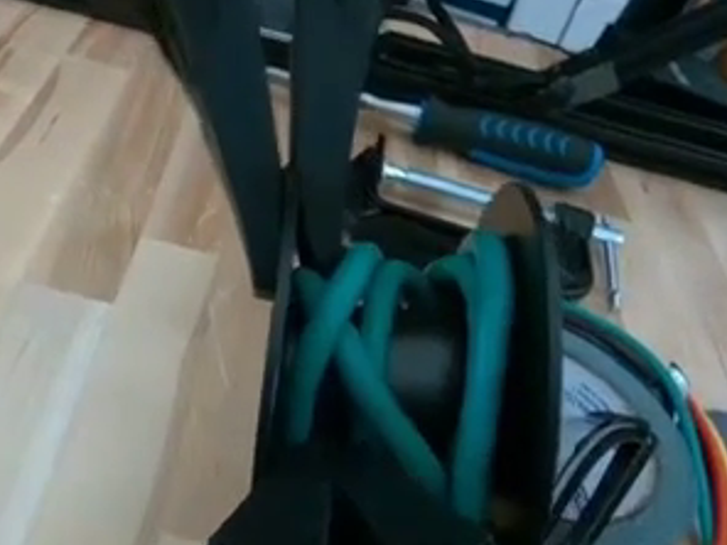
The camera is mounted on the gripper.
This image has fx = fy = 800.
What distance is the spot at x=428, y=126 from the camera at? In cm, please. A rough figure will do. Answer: About 53 cm.
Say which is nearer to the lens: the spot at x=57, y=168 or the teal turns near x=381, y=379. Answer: The teal turns near x=381, y=379.
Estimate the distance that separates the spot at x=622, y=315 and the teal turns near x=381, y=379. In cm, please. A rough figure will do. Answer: About 38 cm.
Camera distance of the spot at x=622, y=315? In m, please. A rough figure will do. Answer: About 0.47 m.
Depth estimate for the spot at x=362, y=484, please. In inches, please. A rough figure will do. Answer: About 3 in.
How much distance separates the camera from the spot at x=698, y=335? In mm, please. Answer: About 476 mm.
